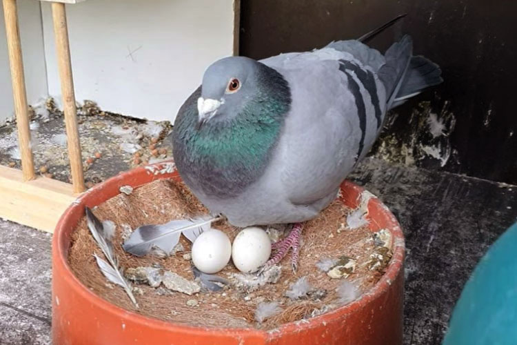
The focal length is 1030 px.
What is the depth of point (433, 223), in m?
1.085
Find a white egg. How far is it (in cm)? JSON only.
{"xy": [211, 251], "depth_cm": 84.0}
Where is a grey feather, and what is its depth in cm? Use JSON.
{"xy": [108, 252], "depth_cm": 81.7}
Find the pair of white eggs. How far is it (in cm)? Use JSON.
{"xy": [224, 250], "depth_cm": 85.0}
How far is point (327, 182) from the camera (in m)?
0.831
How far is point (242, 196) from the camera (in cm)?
80.8
